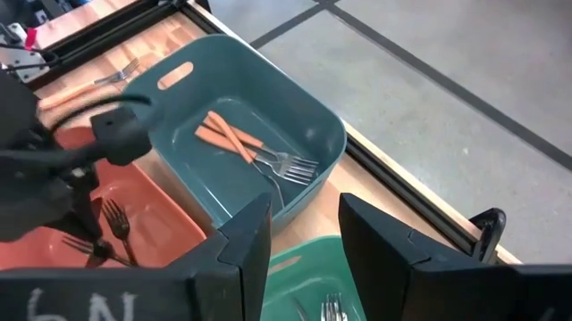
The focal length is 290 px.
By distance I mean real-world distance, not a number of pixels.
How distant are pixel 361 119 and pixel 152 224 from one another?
124.8cm

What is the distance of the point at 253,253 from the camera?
0.220 feet

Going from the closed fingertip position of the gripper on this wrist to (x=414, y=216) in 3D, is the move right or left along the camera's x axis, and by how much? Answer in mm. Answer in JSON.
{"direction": "right", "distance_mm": 168}

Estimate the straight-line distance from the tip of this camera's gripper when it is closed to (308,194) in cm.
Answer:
21.7

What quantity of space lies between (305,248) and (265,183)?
16.4 centimetres

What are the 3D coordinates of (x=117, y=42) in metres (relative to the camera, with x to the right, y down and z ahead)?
(-0.345, -0.246, 0.603)

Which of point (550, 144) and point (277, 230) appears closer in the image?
point (277, 230)

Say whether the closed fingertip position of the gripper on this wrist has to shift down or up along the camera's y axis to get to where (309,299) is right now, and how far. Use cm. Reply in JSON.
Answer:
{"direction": "down", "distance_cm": 15.1}

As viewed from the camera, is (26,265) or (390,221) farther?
(26,265)

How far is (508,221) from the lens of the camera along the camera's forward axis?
1.180m

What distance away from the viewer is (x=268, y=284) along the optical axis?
0.330 m

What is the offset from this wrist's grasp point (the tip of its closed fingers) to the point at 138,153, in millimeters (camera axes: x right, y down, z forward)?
(-147, -24, 165)

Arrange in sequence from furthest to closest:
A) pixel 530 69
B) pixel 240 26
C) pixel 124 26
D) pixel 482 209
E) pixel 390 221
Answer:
pixel 240 26, pixel 530 69, pixel 482 209, pixel 124 26, pixel 390 221

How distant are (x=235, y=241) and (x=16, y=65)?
71.1 cm

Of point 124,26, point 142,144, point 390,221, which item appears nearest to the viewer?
point 390,221

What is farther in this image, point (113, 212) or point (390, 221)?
point (113, 212)

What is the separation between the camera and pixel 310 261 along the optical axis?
321 millimetres

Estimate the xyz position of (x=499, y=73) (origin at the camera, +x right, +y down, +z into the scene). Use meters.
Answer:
(1.174, -0.470, 1.566)

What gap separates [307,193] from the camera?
0.311 m

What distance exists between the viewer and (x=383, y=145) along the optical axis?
1.389m

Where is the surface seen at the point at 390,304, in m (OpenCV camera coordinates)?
(0.026, 0.035, 0.071)

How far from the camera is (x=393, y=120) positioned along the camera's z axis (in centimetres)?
145.7

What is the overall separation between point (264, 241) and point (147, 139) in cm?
23.2

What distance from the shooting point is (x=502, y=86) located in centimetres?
152.4

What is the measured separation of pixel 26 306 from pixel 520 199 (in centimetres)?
158.6

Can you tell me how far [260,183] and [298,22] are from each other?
5.724ft

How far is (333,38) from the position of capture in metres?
1.797
